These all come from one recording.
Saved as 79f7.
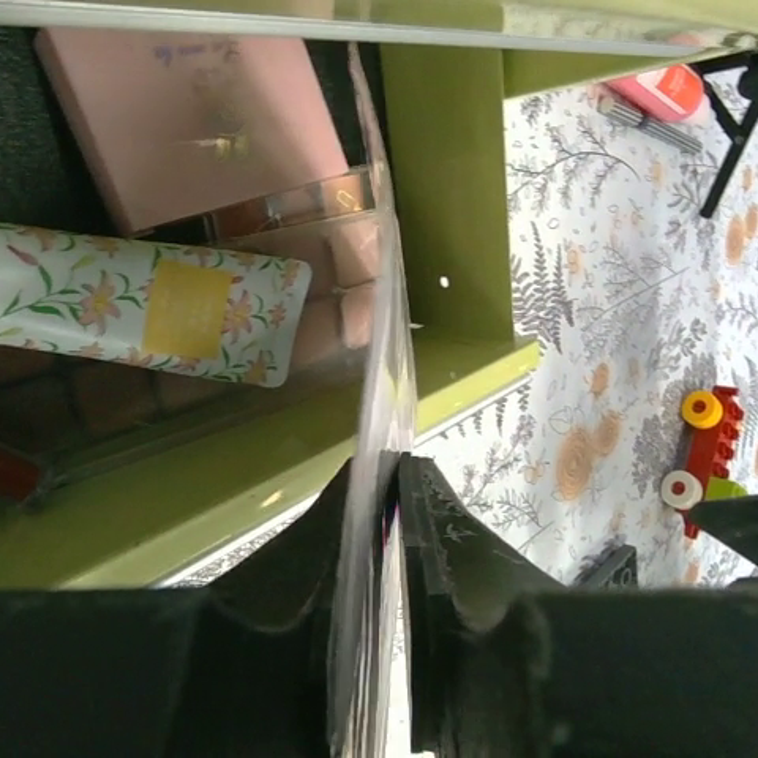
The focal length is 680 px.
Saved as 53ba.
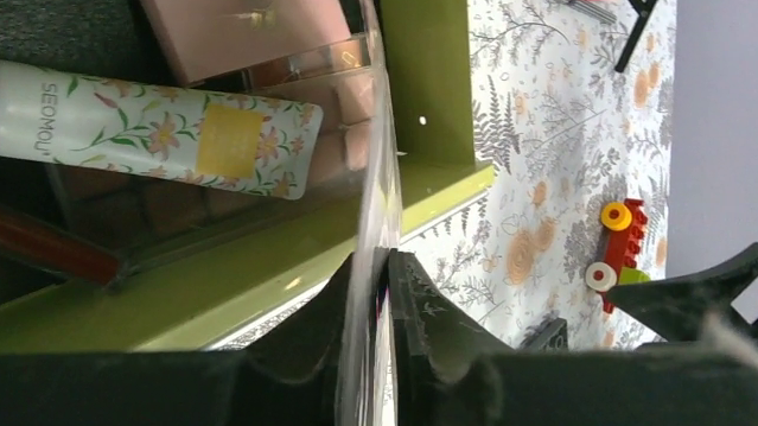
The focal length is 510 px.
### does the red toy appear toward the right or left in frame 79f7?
right

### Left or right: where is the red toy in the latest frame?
right

